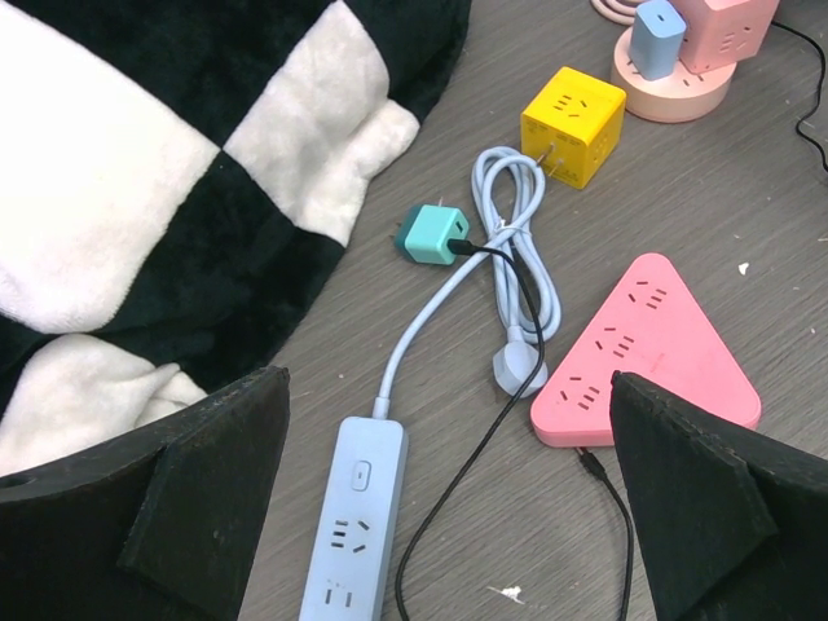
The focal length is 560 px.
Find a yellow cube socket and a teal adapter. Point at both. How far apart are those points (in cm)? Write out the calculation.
Yellow cube socket: at (573, 115), depth ≈ 41.5 cm
Teal adapter: at (436, 223), depth ≈ 42.2 cm
Offset across the image ≈ 12.9 cm
Depth offset = 42.2 - 41.5 = 0.7 cm
Distance = sqrt(offset across the image^2 + depth offset^2) = sqrt(12.9^2 + 0.7^2) = 12.9 cm
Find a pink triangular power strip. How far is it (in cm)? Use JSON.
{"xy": [650, 337], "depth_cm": 35.9}
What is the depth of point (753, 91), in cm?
47.6
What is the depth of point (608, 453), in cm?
36.7
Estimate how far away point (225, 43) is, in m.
0.35
